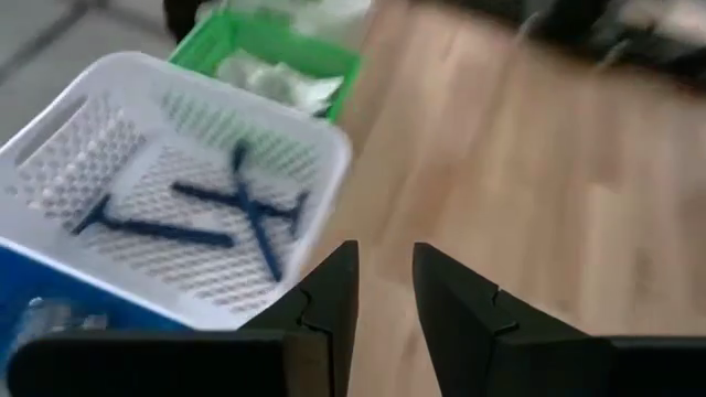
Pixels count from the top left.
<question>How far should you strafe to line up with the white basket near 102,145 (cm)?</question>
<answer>left: 19.8</answer>
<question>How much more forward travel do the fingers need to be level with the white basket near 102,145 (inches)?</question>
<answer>6.4</answer>
